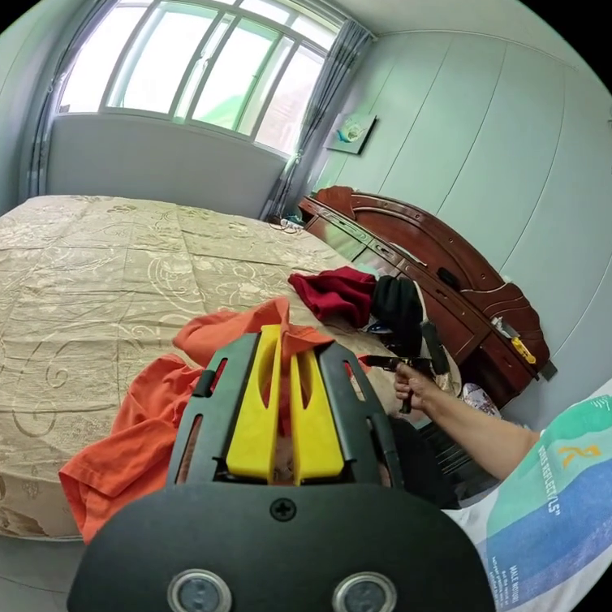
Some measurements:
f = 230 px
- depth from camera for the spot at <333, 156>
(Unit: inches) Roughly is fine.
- About 99 in from the camera.
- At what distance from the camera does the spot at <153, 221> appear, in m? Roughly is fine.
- It's 1.16 m away.
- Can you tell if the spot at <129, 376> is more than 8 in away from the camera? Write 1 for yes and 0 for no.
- 1
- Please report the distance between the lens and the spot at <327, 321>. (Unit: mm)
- That's 1036 mm.
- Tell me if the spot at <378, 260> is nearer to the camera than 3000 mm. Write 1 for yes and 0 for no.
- 1
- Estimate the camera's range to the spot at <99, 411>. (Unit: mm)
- Maybe 296 mm.
